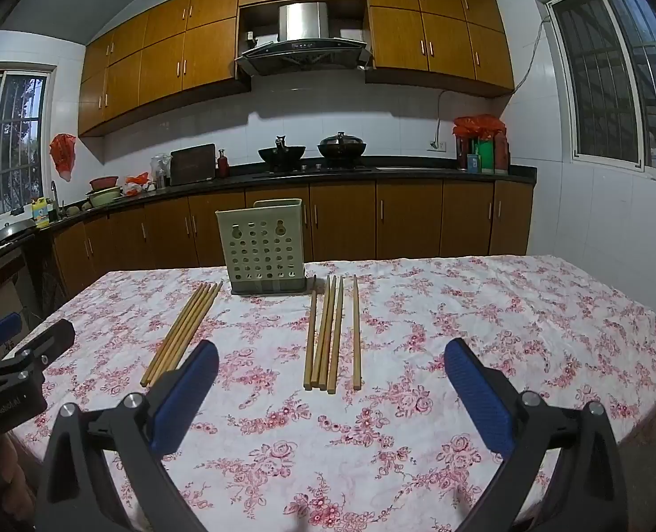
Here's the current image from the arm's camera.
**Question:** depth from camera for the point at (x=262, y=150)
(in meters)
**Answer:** I'd say 1.63 m.

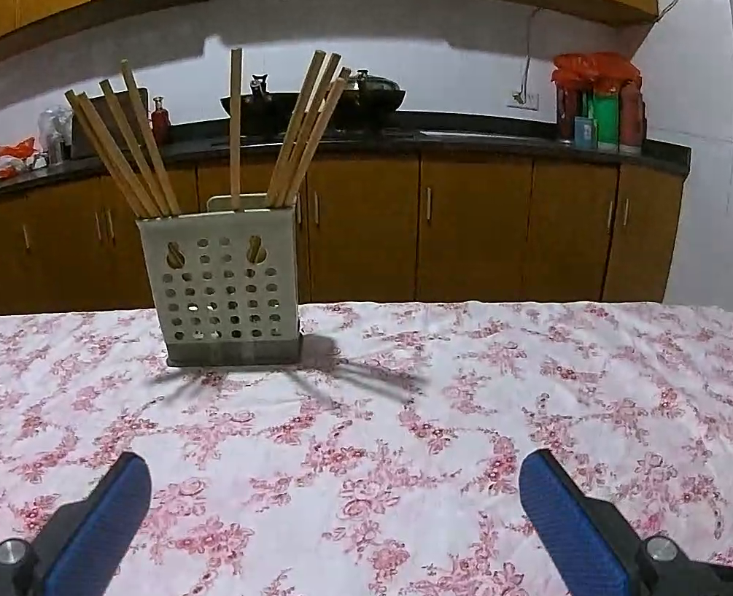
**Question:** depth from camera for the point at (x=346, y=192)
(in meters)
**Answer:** I'd say 1.50 m.

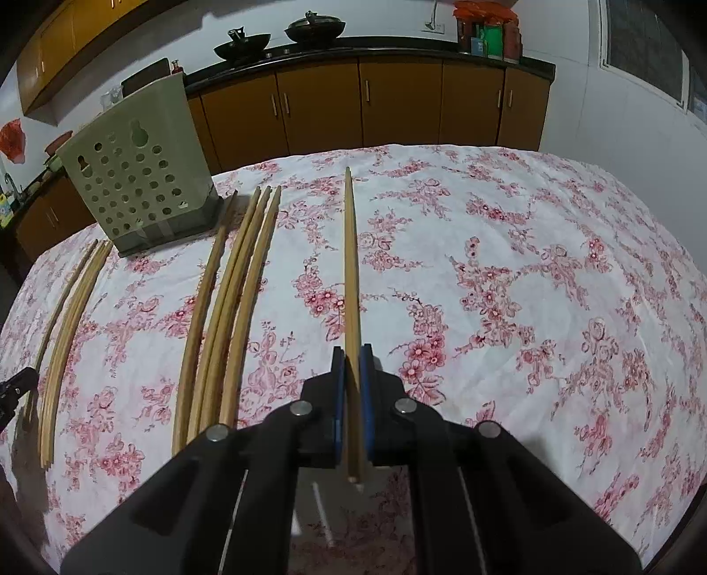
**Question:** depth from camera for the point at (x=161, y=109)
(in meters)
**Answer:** I'd say 0.13 m.

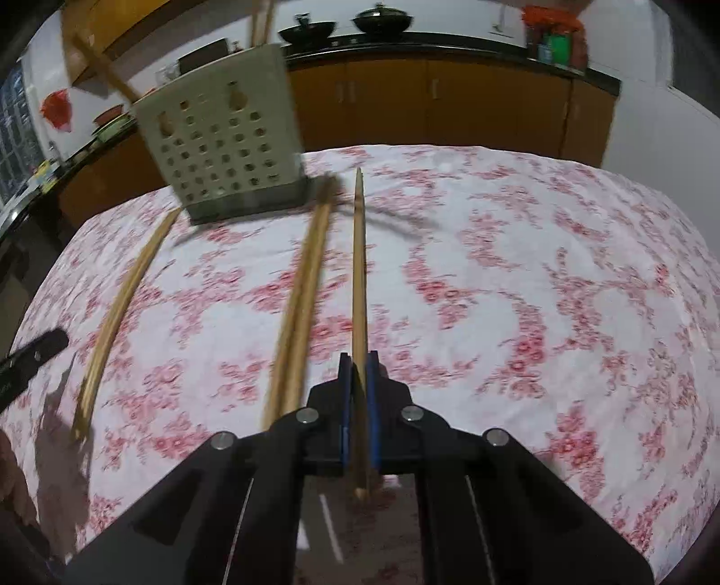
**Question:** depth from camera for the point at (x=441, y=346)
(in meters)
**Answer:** I'd say 0.14 m.

